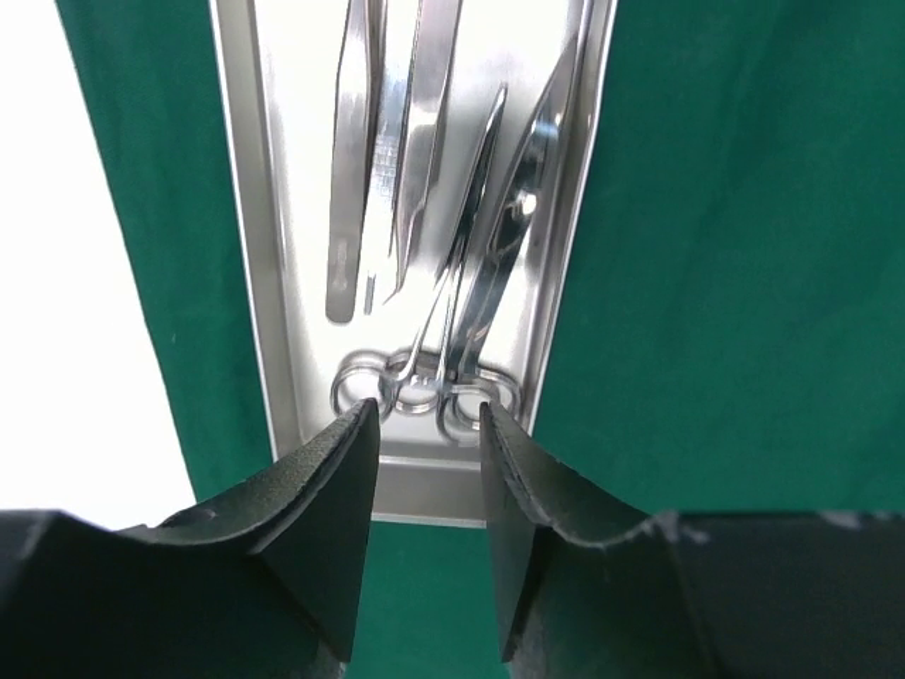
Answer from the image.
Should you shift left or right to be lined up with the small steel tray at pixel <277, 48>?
Left.
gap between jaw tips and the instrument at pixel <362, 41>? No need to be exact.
10 centimeters.
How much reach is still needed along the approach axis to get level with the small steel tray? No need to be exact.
7 centimeters.
